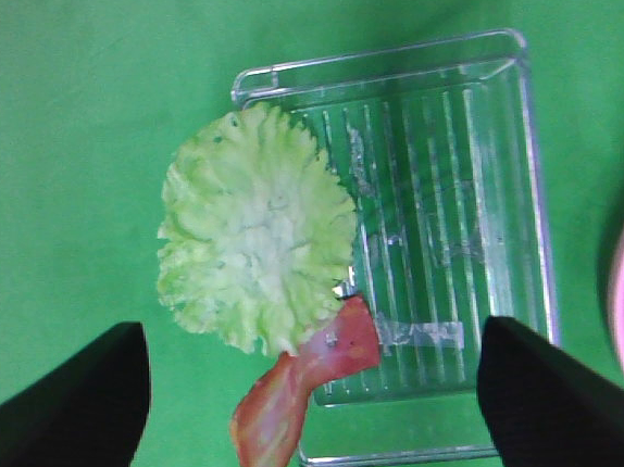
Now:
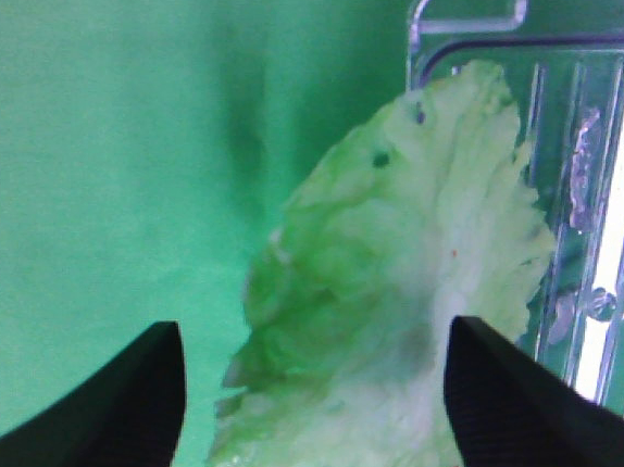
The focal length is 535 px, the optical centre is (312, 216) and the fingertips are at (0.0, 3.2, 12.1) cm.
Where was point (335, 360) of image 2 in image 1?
[215, 234]
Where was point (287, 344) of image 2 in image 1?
[187, 220]
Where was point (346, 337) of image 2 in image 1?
[219, 224]
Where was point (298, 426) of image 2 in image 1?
[202, 274]
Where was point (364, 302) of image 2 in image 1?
[225, 207]
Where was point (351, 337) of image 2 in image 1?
[222, 225]
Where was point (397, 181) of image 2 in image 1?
[228, 149]
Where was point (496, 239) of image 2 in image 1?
[316, 199]
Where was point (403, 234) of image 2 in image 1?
[238, 176]
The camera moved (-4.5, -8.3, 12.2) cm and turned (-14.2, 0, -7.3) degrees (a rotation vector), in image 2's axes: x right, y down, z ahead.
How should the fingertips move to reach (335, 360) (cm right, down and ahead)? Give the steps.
In image 1: (215, 234)
Lens distortion: small
Corrected for the turn = (215, 234) rotated by (14.2, 0, 7.3) degrees = (220, 87)
Parallax in y = 87 - 360 = -273 px
Pixels from centre = 87 - 216 = -129 px
Depth = (focal length × move down - pixels from centre × move ahead) / parallax = (535 × (-8.3) - (-129) × 12.2) / (-273) = (-4440.5 - (-1573.8)) / (-273) = -2866.7 / (-273) = 10.5 cm
Right of the camera = (x - centre x) × depth / focal length = (335 - 312) × 10.5 / 535 = 0.5 cm
Down from the camera = (y - centre y) × depth / focal length = (360 - 216) × 10.5 / 535 = 2.8 cm
From the fingertips = (right, down, depth) - fingertips = (0.5, 2.8, 10.5) - (0.0, 3.2, 12.1) = (0.5, -0.4, -1.6) cm
Is that point where the fingertips would close? yes
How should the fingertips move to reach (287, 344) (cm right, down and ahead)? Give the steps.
In image 1: (187, 220)
Lens distortion: small
Corrected for the turn = (187, 220) rotated by (14.2, 0, 7.3) degrees = (192, 68)
Parallax in y = 68 - 344 = -276 px
Pixels from centre = 68 - 216 = -148 px
Depth = (focal length × move down - pixels from centre × move ahead) / parallax = (535 × (-8.3) - (-148) × 12.2) / (-276) = (-4440.5 - (-1805.6)) / (-276) = -2634.9 / (-276) = 9.5 cm
Right of the camera = (x - centre x) × depth / focal length = (287 - 312) × 9.5 / 535 = -0.4 cm
Down from the camera = (y - centre y) × depth / focal length = (344 - 216) × 9.5 / 535 = 2.3 cm
From the fingertips = (right, down, depth) - fingertips = (-0.4, 2.3, 9.5) - (0.0, 3.2, 12.1) = (-0.4, -0.9, -2.6) cm
Is that point where the fingertips would close? maybe
